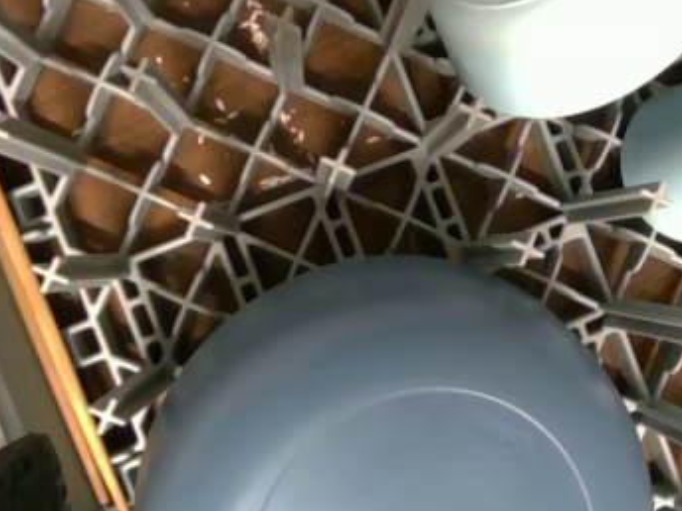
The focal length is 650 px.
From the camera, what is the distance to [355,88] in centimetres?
31.1

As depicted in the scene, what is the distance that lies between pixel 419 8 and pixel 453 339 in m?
0.14

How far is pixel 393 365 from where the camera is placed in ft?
0.69

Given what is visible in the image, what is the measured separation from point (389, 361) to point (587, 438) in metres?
0.07

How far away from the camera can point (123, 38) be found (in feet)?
1.01

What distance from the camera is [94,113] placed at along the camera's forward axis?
11.89 inches

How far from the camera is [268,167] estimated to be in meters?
0.31

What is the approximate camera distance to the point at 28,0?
30.7 cm

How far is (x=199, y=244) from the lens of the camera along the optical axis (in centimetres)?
30.6

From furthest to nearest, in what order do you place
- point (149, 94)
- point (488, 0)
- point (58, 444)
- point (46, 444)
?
point (58, 444) > point (149, 94) > point (488, 0) > point (46, 444)

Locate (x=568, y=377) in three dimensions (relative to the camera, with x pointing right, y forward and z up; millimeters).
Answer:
(79, 219, -42)

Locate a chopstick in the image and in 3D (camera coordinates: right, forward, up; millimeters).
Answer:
(6, 256), at (-146, 287, 0)

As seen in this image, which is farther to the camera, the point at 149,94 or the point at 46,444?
the point at 149,94

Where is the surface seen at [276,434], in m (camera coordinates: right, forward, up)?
(-0.020, 0.205, -0.057)

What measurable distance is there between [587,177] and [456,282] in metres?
0.12

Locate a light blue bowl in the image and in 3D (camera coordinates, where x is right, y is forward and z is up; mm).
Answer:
[423, 464], at (27, 206, -67)

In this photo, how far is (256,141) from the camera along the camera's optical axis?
1.003 ft

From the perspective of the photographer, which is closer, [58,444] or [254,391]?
[254,391]

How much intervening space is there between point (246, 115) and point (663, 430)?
0.804 feet
